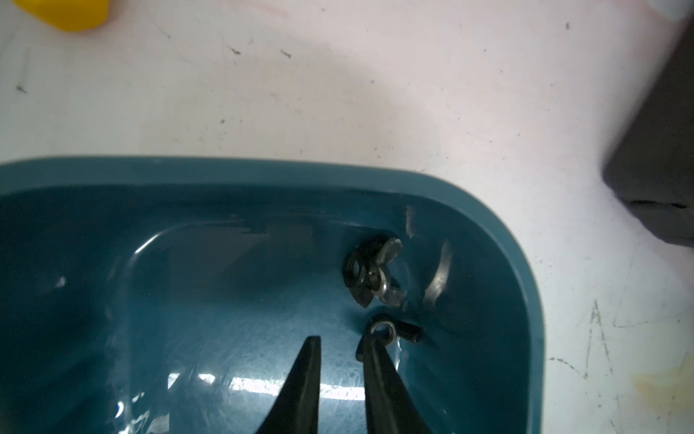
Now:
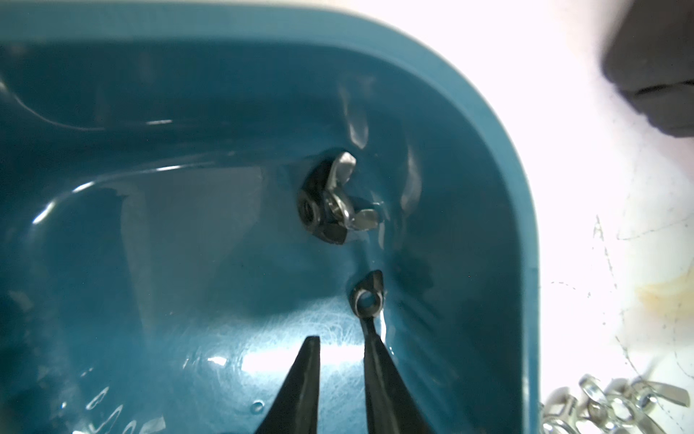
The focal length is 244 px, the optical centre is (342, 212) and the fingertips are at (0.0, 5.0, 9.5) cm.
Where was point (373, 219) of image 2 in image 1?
[399, 299]
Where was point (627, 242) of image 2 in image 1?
[623, 329]
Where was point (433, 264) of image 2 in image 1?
[452, 335]
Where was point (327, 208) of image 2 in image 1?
[368, 274]
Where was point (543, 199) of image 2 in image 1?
[546, 280]
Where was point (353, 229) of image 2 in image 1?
[382, 301]
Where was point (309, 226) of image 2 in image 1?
[348, 282]
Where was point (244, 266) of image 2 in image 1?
[285, 308]
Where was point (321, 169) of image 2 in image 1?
[375, 242]
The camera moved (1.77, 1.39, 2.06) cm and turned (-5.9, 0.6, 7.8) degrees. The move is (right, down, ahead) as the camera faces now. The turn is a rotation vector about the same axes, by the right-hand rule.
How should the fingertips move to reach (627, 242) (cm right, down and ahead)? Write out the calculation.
In image 1: (623, 329)
Lens distortion: small, but non-square pixels can throw off triangulation
Depth ≈ 15.7 cm
Right of the camera = (x - centre x) × depth / focal length = (627 - 342) × 15.7 / 244 = 18.3 cm
Down from the camera = (y - centre y) × depth / focal length = (242 - 212) × 15.7 / 244 = 1.9 cm
Offset = (right, down, depth) - fingertips = (18.3, 1.9, 15.7) - (0.0, 5.0, 9.5) = (18.3, -3.1, 6.2) cm
Between the fingers? no
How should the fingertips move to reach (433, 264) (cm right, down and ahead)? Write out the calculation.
In image 1: (452, 335)
Lens distortion: small, but non-square pixels can throw off triangulation
Depth ≈ 8.7 cm
Right of the camera = (x - centre x) × depth / focal length = (433 - 342) × 8.7 / 244 = 3.2 cm
Down from the camera = (y - centre y) × depth / focal length = (264 - 212) × 8.7 / 244 = 1.9 cm
Offset = (right, down, depth) - fingertips = (3.2, 1.9, 8.7) - (0.0, 5.0, 9.5) = (3.2, -3.1, -0.8) cm
Between the fingers? no
